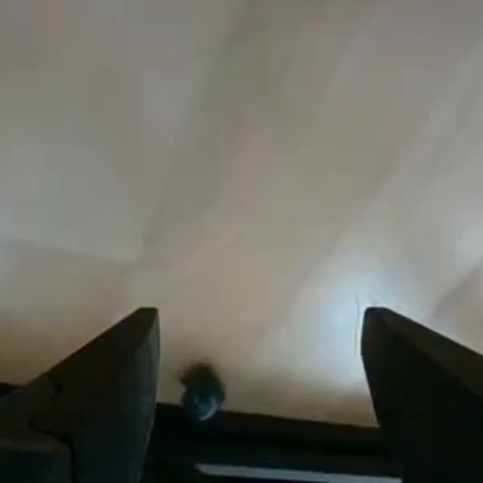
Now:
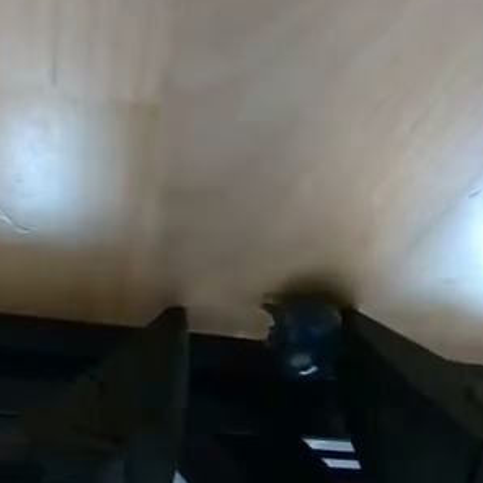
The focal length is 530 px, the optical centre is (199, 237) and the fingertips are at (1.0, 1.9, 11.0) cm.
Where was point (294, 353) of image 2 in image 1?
[196, 408]
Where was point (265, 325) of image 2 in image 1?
[179, 392]
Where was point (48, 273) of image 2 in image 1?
[41, 351]
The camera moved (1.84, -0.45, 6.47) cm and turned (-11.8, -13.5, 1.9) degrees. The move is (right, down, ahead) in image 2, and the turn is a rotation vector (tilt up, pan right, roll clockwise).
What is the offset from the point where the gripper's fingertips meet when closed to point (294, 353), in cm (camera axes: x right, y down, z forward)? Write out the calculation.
Same point in image 1: (196, 408)
Lens distortion: small
With the camera's turn undone = (196, 408) rotated by (11.8, 13.5, -1.9) degrees = (325, 294)
Disparity in y = 294 − 353 = -59 px
Pixels from centre = 294 − 237 = 57 px
Depth = (focal length × move down − pixels from centre × move ahead) ÷ disparity = (530 × (-0.45) − 57 × 6.47) ÷ (-59) = (-238.5 − 368.79) ÷ (-59) = -607.29 ÷ (-59) = 10.3 cm
Right of the camera = (x − centre x) × depth ÷ focal length = (294 − 199) × 10.3 ÷ 530 = 1.8 cm
Down from the camera = (y − centre y) × depth ÷ focal length = (353 − 237) × 10.3 ÷ 530 = 2.3 cm
Offset = (right, down, depth) − fingertips = (1.8, 2.3, 10.3) − (1.0, 1.9, 11.0) = (0.8, 0.4, -0.7) cm
Between the fingers? yes
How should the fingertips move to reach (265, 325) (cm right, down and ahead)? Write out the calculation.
Same point in image 1: (179, 392)
Lens distortion: small
With the camera's turn undone = (179, 392) rotated by (11.8, 13.5, -1.9) degrees = (307, 279)
Disparity in y = 279 − 325 = -46 px
Pixels from centre = 279 − 237 = 42 px
Depth = (focal length × move down − pixels from centre × move ahead) ÷ disparity = (530 × (-0.45) − 42 × 6.47) ÷ (-46) = (-238.5 − 271.74) ÷ (-46) = -510.24 ÷ (-46) = 11.1 cm
Right of the camera = (x − centre x) × depth ÷ focal length = (265 − 199) × 11.1 ÷ 530 = 1.4 cm
Down from the camera = (y − centre y) × depth ÷ focal length = (325 − 237) × 11.1 ÷ 530 = 1.8 cm
Offset = (right, down, depth) − fingertips = (1.4, 1.8, 11.1) − (1.0, 1.9, 11.0) = (0.4, -0.1, 0.1) cm
Between the fingers? yes
